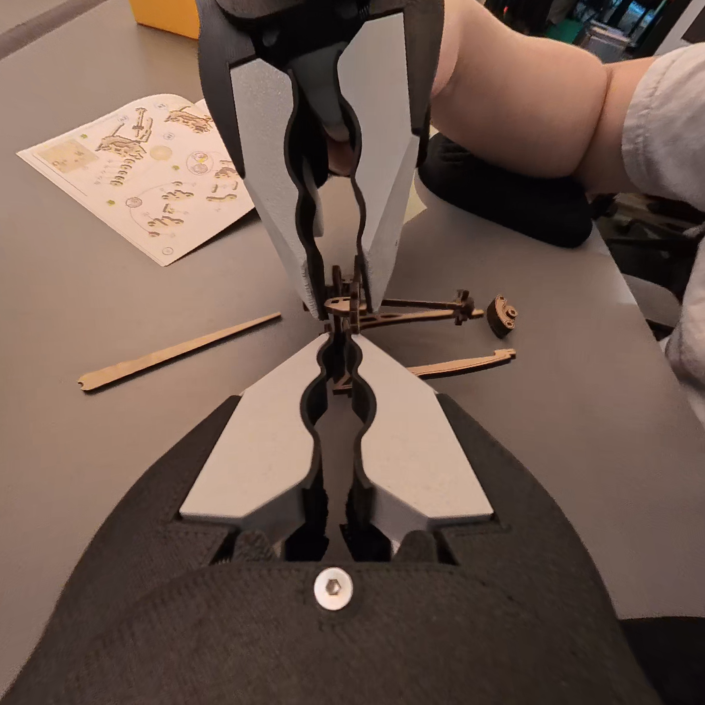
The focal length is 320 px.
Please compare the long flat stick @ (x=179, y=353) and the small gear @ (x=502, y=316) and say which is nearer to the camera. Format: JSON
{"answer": "long flat stick"}
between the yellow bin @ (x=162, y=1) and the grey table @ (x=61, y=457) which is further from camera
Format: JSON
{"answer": "yellow bin"}
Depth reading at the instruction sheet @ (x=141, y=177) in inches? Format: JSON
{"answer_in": 9}
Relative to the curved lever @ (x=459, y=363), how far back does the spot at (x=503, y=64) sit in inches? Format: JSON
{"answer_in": 5}
